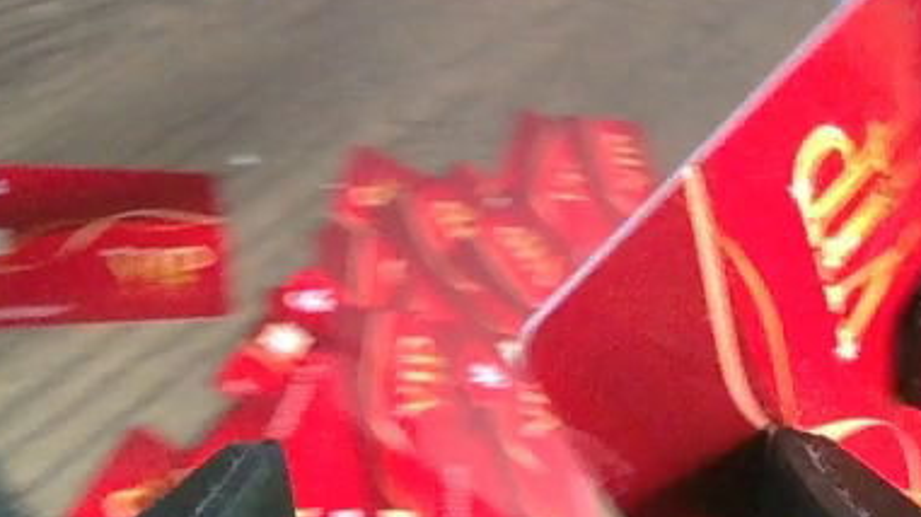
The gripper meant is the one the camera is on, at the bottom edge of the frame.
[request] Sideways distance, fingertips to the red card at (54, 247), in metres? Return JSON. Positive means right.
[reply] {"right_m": -0.147}
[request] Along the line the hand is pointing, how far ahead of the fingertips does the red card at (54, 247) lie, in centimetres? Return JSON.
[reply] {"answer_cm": 18.3}
